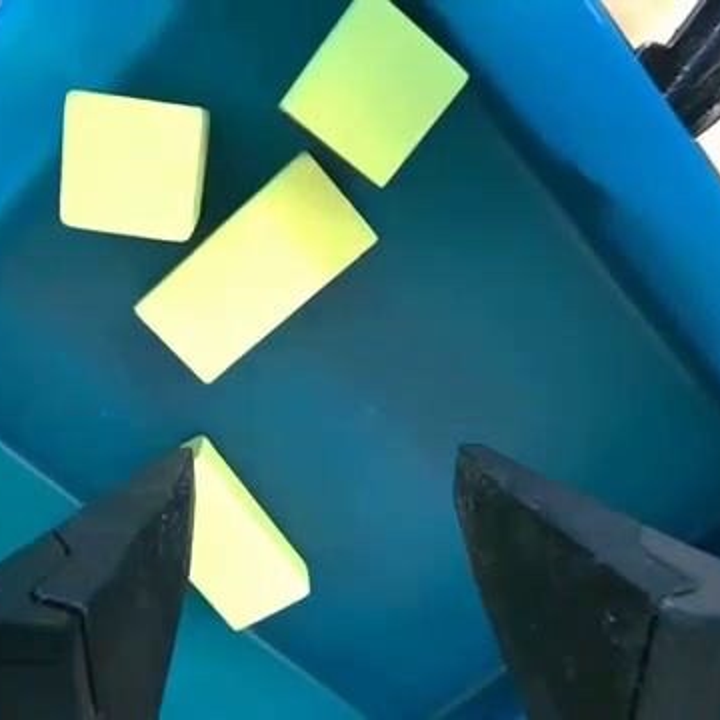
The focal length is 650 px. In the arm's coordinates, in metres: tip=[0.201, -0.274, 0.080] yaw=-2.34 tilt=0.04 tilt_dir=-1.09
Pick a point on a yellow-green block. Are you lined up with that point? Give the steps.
Yellow-green block: pixel (295, 233)
Going straight down, the gripper lands at: (302, 331)
Gap right in the image ≈ -0.003 m
Gap up in the image ≈ 0.030 m
Image right, in the arm's axes = (cos(yaw), sin(yaw)) = (cos(-2.34), sin(-2.34)) = (-0.696, -0.718)
Image up, in the arm's axes = (-sin(yaw), cos(yaw)) = (0.718, -0.696)
Move = gap right · image right + gap up · image up = -0.003 · (-0.696, -0.718) + 0.030 · (0.718, -0.696) = (0.024, -0.019) m
New position = tip + move = (0.201, -0.274) + (0.024, -0.019) = (0.225, -0.293) m
Distance to move = √(0.024² + (-0.019)²) = 0.031 m
Lined up (within 0.02 m)? 0.031 ≥ 0.02, so no
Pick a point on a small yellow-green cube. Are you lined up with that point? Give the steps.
Small yellow-green cube: pixel (135, 139)
Going straight down, the gripper lands at: (302, 331)
Gap right in the image ≈ -0.039 m
Gap up in the image ≈ 0.054 m
Image right, in the arm's axes = (cos(yaw), sin(yaw)) = (cos(-2.34), sin(-2.34)) = (-0.696, -0.718)
Image up, in the arm's axes = (-sin(yaw), cos(yaw)) = (0.718, -0.696)
Move = gap right · image right + gap up · image up = -0.039 · (-0.696, -0.718) + 0.054 · (0.718, -0.696) = (0.066, -0.010) m
New position = tip + move = (0.201, -0.274) + (0.066, -0.010) = (0.267, -0.284) m
Distance to move = √(0.066² + (-0.010)²) = 0.067 m
Lined up (within 0.02 m)? 0.067 ≥ 0.02, so no
